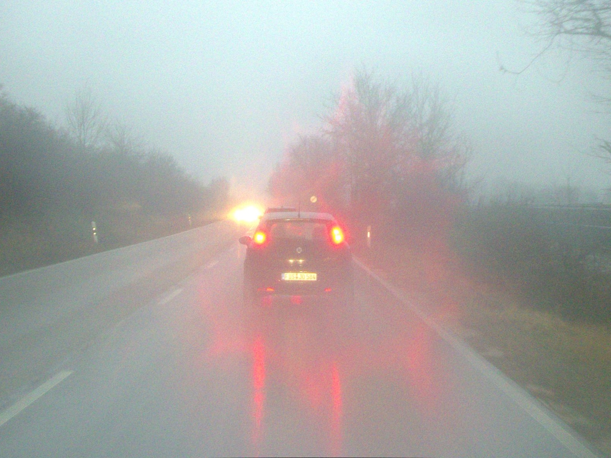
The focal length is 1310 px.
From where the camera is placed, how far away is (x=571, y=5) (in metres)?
24.1

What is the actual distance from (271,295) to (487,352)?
16.8ft

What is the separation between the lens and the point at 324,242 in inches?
734

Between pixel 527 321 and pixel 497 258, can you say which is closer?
pixel 527 321

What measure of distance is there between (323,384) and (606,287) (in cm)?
1117

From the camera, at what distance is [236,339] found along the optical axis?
18547mm

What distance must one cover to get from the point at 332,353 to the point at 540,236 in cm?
1788

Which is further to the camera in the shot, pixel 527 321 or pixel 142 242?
pixel 142 242

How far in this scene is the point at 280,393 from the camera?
18.6 metres

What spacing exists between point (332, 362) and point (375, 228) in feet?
90.1

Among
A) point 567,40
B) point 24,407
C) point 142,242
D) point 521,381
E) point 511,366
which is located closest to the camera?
point 24,407

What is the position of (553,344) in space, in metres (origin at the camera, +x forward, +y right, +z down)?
(13.84, 2.63, 1.22)

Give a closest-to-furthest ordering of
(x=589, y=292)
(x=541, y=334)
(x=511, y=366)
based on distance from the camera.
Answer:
(x=511, y=366) < (x=541, y=334) < (x=589, y=292)

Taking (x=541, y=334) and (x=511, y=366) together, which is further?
(x=541, y=334)

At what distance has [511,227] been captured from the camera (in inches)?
1494

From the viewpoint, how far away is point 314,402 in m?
18.5

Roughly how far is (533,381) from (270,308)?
24.1 feet

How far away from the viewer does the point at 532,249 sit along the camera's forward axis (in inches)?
1332

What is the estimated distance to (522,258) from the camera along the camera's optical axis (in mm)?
35711

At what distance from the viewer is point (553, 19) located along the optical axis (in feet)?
80.9

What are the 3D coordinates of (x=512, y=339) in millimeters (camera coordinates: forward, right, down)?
(14915, 2362, 1246)

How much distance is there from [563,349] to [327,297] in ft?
17.8

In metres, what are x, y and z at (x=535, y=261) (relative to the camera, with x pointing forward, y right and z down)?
(33.81, 5.96, 0.84)
